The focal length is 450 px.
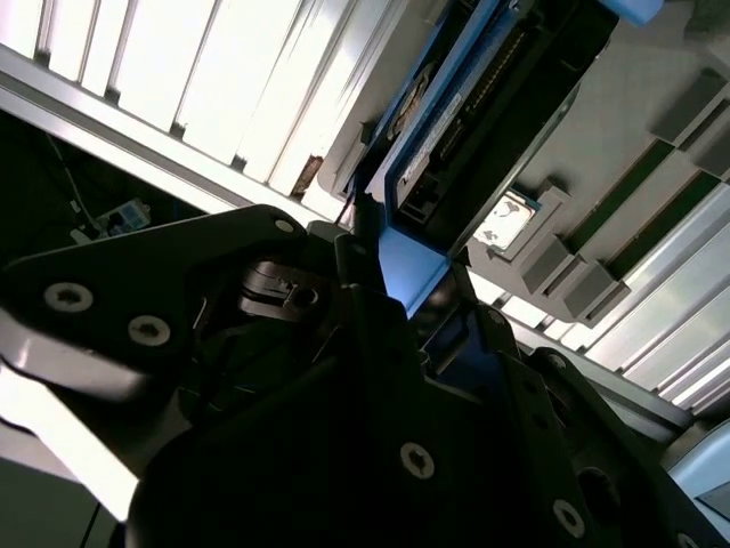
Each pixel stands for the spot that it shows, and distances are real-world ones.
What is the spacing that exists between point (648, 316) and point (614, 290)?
2.53 inches

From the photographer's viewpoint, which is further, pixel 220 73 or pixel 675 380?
pixel 675 380

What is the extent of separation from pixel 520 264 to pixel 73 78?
28.9 cm

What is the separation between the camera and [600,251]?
288 mm

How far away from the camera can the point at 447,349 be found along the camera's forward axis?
0.396 ft

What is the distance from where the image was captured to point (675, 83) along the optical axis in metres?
0.238

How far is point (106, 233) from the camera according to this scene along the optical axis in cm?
122.4

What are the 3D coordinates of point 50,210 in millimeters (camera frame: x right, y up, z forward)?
(-844, 165, 1206)

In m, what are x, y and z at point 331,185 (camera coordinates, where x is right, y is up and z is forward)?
(-0.019, 0.052, 0.274)

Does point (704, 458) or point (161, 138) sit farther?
point (704, 458)

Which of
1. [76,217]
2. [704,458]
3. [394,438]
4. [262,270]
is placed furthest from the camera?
[76,217]

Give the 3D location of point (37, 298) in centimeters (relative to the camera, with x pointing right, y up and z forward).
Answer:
(-4.5, -0.4, 6.2)

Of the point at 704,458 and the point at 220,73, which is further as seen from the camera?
the point at 704,458

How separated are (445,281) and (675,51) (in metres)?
0.208

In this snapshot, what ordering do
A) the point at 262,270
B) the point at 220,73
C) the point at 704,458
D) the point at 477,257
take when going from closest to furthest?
the point at 262,270 → the point at 220,73 → the point at 477,257 → the point at 704,458

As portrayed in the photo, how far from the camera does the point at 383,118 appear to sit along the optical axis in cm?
23.8

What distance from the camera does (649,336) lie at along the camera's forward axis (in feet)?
1.081

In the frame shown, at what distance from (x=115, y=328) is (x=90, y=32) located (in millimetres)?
253

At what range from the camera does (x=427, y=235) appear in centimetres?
12.4

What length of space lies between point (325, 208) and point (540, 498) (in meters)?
0.240

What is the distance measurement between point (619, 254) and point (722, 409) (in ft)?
0.622

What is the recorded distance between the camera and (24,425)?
67mm

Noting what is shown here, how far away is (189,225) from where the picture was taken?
0.093 m
